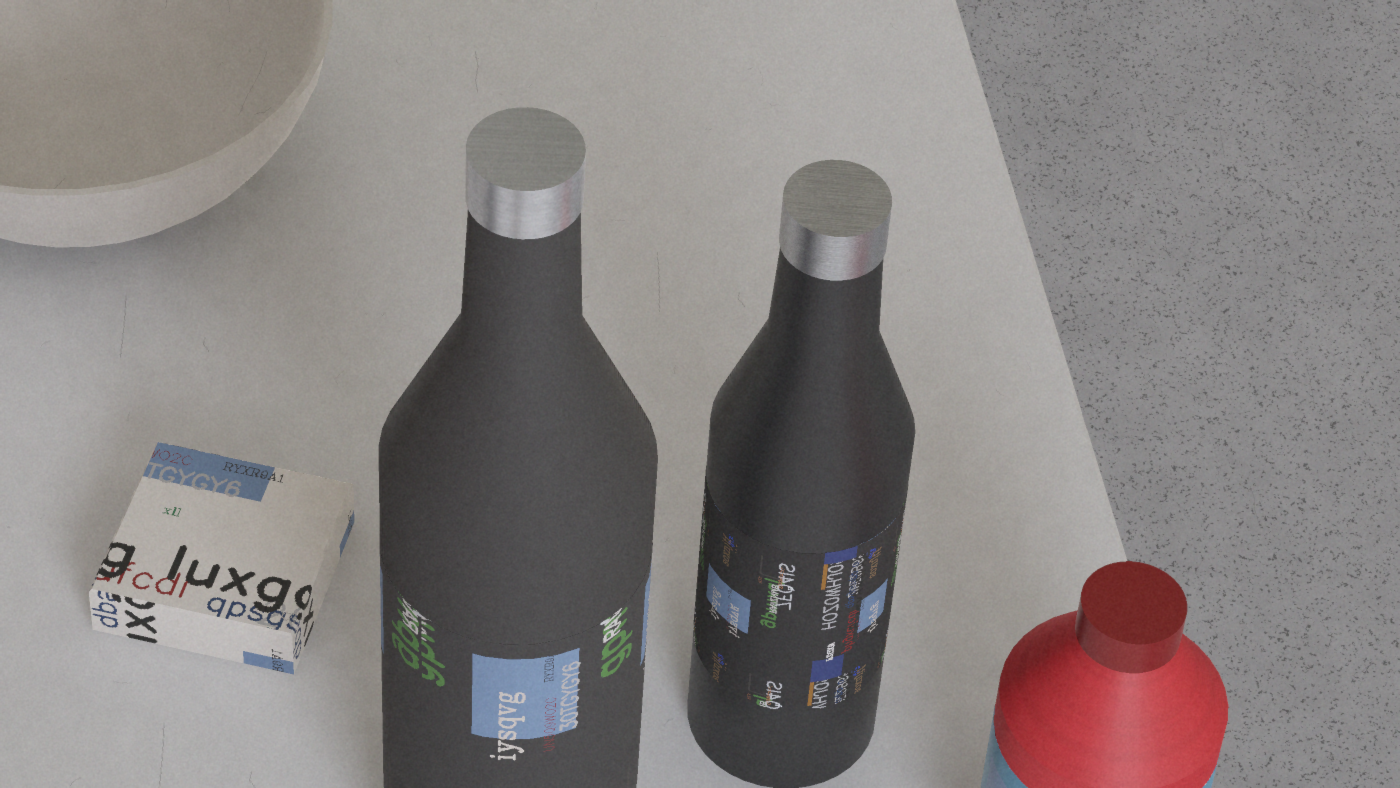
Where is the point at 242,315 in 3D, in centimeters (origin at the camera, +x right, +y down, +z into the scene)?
(-15.8, -2.7, 133.1)

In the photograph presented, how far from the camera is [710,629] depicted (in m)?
1.17

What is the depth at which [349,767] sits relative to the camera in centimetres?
120.4

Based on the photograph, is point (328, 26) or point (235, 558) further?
point (328, 26)

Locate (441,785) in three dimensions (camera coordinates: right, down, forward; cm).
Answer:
(-7.4, 11.2, 110.5)

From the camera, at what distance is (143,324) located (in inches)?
52.18

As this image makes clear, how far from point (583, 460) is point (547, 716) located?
9.4cm

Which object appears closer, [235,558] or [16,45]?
[235,558]

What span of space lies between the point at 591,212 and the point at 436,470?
0.36m

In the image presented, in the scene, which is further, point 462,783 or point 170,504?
point 170,504

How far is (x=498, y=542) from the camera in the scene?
1020 millimetres

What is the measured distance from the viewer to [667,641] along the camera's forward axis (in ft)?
4.08

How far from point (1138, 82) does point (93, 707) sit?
1706 mm

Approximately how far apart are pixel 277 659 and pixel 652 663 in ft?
0.39

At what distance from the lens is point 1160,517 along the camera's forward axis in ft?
8.30

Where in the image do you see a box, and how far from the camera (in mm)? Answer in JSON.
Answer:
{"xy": [223, 557], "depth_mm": 1231}

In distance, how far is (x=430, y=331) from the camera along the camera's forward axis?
4.364ft

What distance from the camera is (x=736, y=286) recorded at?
135.2cm
